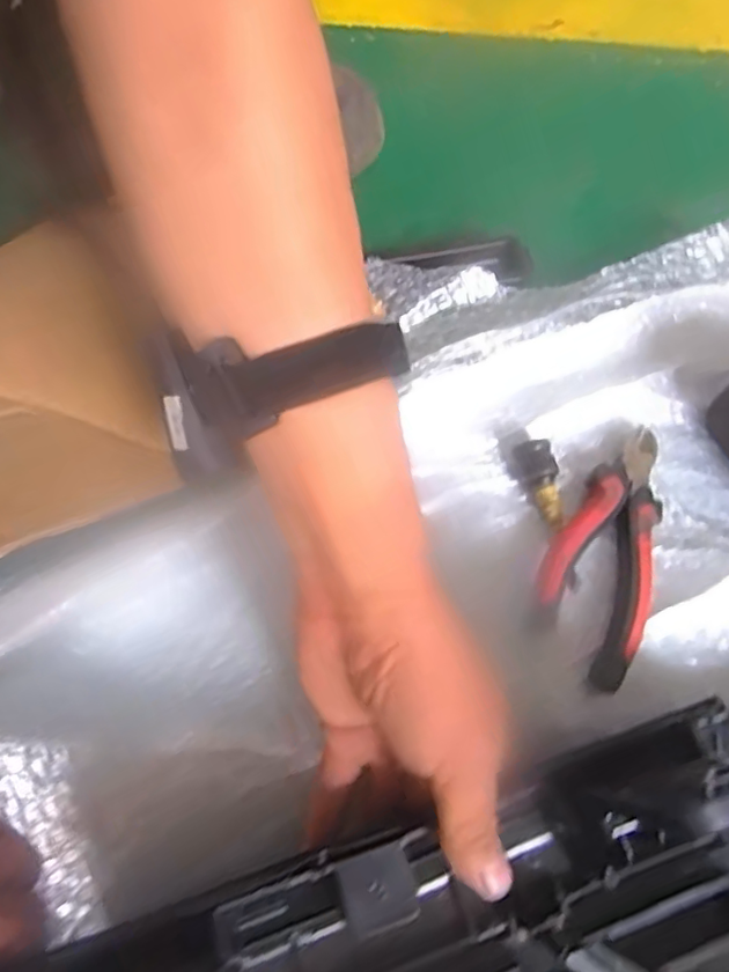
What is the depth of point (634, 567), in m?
0.358
